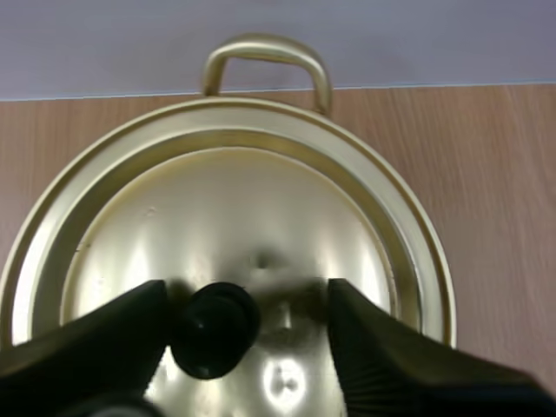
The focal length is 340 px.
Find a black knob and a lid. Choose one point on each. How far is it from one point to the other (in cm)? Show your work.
Black knob: pixel (215, 330), depth ≈ 11.4 cm
Lid: pixel (252, 193), depth ≈ 14.2 cm
Difference in the image plane ≈ 4.9 cm
Depth difference = 14.2 − 11.4 = 2.8 cm
Total distance = √(difference in the image plane² + depth difference²) = √(4.9² + 2.8²) = 5.6 cm
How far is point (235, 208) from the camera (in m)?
0.143
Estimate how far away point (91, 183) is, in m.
0.131
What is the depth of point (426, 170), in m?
0.212
